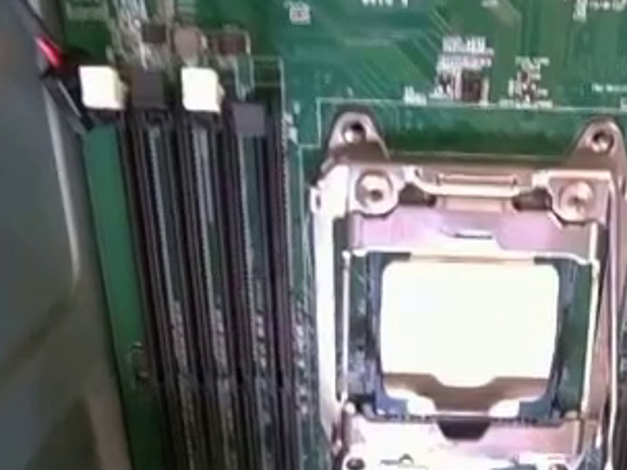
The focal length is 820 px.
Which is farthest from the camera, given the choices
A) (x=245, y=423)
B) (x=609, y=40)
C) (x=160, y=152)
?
(x=245, y=423)

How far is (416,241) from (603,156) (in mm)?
47

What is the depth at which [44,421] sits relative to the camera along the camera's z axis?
19.0cm

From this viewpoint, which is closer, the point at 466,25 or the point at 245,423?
the point at 466,25

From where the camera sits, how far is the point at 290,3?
7.06 inches

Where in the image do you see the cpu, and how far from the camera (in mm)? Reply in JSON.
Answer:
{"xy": [472, 326], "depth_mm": 194}

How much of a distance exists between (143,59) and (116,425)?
10.2 centimetres

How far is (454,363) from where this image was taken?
19.9cm

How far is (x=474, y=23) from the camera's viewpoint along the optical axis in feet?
0.57

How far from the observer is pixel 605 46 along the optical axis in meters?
0.17

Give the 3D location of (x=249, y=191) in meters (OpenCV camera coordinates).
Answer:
(-0.014, -0.010, 0.196)

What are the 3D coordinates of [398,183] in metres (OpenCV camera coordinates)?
(0.019, -0.012, 0.184)

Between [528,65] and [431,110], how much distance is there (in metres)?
0.02

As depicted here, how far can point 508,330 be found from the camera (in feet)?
0.64

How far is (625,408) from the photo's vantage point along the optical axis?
0.668 ft

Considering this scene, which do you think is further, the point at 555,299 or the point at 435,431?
the point at 435,431

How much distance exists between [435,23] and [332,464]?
123 millimetres

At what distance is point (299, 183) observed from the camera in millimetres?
195
